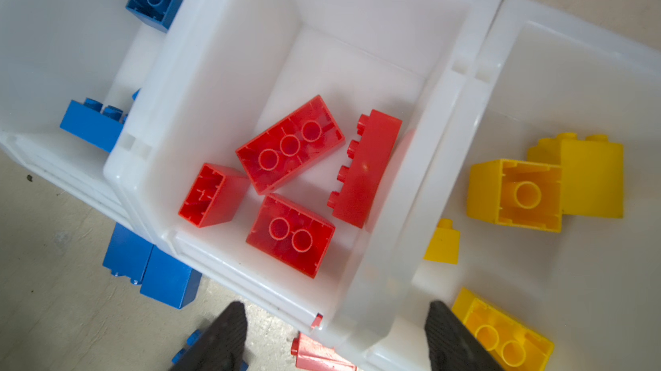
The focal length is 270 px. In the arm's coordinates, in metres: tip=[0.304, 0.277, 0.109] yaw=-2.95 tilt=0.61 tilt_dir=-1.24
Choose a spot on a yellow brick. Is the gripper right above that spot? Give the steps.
Yellow brick: at (443, 246)
Going straight down, the gripper lands at: (337, 304)
Gap right in the picture ≈ 0.060 m
Gap up in the picture ≈ 0.014 m
Picture right, in the arm's axes = (cos(yaw), sin(yaw)) = (cos(-2.95), sin(-2.95)) = (-0.982, -0.190)
Picture up, in the arm's axes = (-sin(yaw), cos(yaw)) = (0.190, -0.982)
Move = gap right * picture right + gap up * picture up = 0.060 * (-0.982, -0.190) + 0.014 * (0.190, -0.982) = (-0.056, -0.025) m
Target = tip + move = (0.304, 0.277) + (-0.056, -0.025) = (0.248, 0.252) m
Length of the move = sqrt((-0.056)^2 + (-0.025)^2) = 0.061 m
Lined up (within 0.02 m)? 0.061 >= 0.02, so no
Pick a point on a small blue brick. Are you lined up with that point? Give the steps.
Small blue brick: at (171, 279)
Going straight down, the gripper lands at: (337, 304)
Gap right in the picture ≈ -0.119 m
Gap up in the picture ≈ -0.009 m, ignoring height (the point only appears above the landing spot because of the viewpoint)
Picture right, in the arm's axes = (cos(yaw), sin(yaw)) = (cos(-2.95), sin(-2.95)) = (-0.982, -0.190)
Picture up, in the arm's axes = (-sin(yaw), cos(yaw)) = (0.190, -0.982)
Move = gap right * picture right + gap up * picture up = -0.119 * (-0.982, -0.190) + (-0.009) * (0.190, -0.982) = (0.115, 0.031) m
Target = tip + move = (0.304, 0.277) + (0.115, 0.031) = (0.419, 0.308) m
Length of the move = sqrt(0.115^2 + 0.031^2) = 0.119 m
Lined up (within 0.02 m)? 0.119 >= 0.02, so no
